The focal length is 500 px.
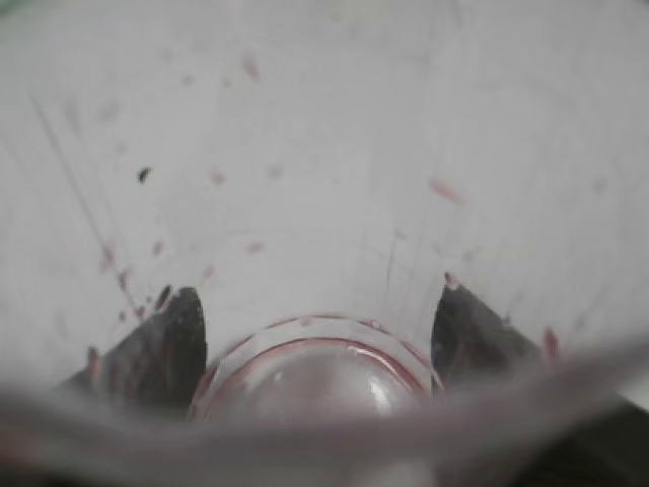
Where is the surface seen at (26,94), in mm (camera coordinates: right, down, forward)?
(-120, -52, 200)

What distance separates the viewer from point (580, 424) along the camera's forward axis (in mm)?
69

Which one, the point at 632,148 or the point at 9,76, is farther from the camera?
the point at 9,76

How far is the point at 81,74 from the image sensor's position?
20.8cm

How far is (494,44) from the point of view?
0.700 feet

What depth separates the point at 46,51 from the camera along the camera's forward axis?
0.219 m

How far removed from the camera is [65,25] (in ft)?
0.755

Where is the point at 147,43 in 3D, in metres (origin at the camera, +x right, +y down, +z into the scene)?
(-0.079, -0.080, 0.220)

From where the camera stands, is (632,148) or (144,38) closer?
(632,148)

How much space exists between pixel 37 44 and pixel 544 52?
0.219 meters

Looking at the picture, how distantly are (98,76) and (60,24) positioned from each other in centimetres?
4.8

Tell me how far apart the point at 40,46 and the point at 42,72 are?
0.069 ft

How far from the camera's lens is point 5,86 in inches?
8.04

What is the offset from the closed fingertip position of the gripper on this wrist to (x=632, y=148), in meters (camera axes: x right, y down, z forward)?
(0.107, -0.052, 0.052)

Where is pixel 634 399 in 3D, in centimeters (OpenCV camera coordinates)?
(7.3, 4.1, 11.9)

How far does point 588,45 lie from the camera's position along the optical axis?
0.208m

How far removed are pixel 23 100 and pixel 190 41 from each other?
7.1 centimetres

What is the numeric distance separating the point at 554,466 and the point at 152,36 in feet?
0.729

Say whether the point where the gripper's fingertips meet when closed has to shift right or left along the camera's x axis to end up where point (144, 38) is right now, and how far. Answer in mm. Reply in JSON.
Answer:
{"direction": "left", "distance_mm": 80}

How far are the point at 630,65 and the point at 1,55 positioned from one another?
26.2cm

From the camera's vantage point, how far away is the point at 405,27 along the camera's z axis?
222 mm

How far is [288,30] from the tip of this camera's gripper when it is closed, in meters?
0.153

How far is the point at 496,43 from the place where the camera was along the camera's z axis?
214 mm
